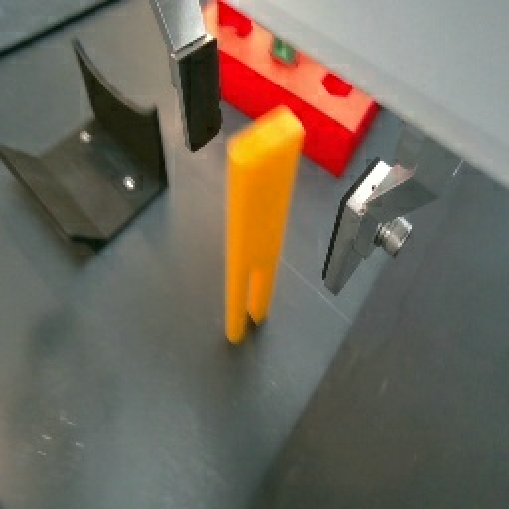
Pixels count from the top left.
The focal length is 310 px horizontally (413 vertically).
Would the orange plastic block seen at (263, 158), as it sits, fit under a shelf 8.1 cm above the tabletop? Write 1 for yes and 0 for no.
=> 0
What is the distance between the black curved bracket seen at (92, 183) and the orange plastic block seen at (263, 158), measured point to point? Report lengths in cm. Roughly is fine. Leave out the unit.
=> 24
